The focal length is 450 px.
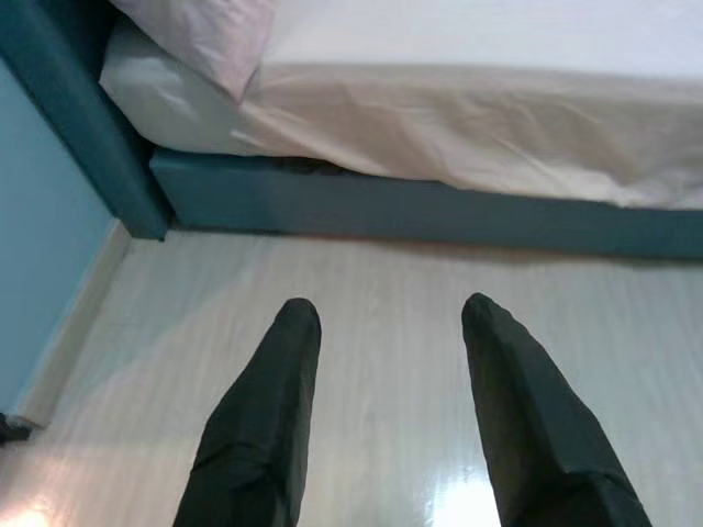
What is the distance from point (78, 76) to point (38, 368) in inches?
19.63

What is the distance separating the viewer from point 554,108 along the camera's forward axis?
67.6 cm

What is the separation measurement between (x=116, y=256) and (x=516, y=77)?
0.83m

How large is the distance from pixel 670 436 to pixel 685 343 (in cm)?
19.9

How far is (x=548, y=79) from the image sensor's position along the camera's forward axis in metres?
0.65

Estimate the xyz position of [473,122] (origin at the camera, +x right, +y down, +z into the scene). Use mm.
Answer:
(185, -218, 701)

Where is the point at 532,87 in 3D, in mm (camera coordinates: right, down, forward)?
(261, -257, 659)

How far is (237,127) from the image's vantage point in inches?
30.51

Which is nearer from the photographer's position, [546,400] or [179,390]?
[546,400]

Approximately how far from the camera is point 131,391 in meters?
0.84

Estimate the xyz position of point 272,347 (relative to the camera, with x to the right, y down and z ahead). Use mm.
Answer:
(-15, 15, 80)

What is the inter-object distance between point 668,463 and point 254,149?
870mm

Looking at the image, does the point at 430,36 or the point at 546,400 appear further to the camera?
the point at 430,36

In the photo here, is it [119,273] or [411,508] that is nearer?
[411,508]

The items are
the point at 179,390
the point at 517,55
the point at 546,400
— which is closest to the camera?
the point at 546,400

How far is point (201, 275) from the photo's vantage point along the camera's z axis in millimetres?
971

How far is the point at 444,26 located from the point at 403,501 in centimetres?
75.1

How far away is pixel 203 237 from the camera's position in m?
1.02

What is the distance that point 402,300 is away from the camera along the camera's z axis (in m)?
0.91

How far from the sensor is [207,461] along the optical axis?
7.2 centimetres

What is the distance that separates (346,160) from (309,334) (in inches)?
28.42

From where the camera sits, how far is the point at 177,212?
0.97 m

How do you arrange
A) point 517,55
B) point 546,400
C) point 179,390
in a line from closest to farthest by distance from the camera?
point 546,400
point 517,55
point 179,390
